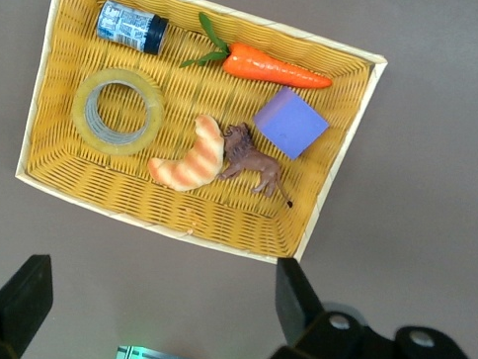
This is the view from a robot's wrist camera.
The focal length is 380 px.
Between the claim that the toy carrot is further left than the tape and the claim that the tape is further left than the toy carrot, which is correct, the first claim or the second claim?
A) the second claim B) the first claim
A)
In image terms, which way, left or right, should the gripper shift to go from the croissant over to the purple block at (287,121)?
A) left B) right
B)
If the purple block at (287,121) were knocked directly away from the tape, would it slide toward the right or left edge of the picture?
A) left B) right
B)
